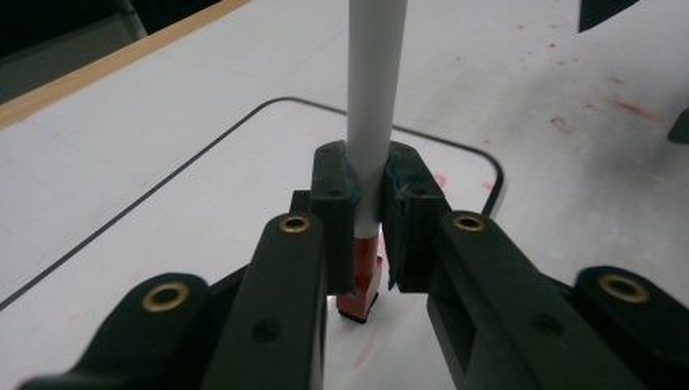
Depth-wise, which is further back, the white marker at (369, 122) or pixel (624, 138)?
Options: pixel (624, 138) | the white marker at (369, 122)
pixel (624, 138)
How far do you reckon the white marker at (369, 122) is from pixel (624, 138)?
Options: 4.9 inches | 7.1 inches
7.1 inches
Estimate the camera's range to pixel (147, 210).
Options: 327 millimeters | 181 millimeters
181 millimeters
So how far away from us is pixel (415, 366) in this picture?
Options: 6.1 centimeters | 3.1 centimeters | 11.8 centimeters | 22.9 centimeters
11.8 centimeters
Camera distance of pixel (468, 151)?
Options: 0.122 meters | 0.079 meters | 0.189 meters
0.189 meters
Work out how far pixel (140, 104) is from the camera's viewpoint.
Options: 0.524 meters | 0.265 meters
0.265 meters
